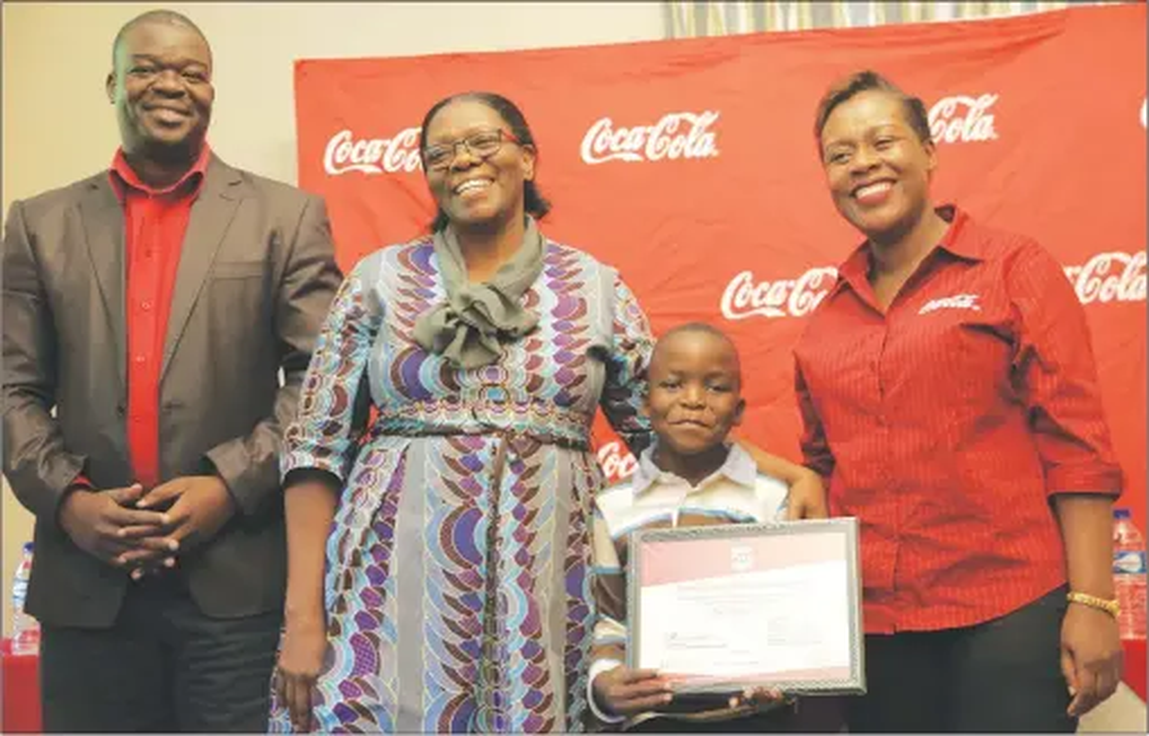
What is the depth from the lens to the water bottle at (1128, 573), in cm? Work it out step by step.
Edge pixels: (1128, 508), (1132, 640)
Real size parallel to the image plane ≈ 36.1 cm
Size in the image = sqrt((1132 - 1128)^2 + (640 - 508)^2) = 132 px
Focal length ≈ 1280 px
Distance = focal length * real size / size in the image = 1280 * 36.1 / 132 = 350.1 cm
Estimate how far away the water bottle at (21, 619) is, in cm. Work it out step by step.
Edge pixels: (25, 542), (25, 654)
Real size parallel to the image plane ≈ 33.1 cm
Size in the image = 654 - 542 = 112 px
Distance = focal length * real size / size in the image = 1280 * 33.1 / 112 = 378.3 cm
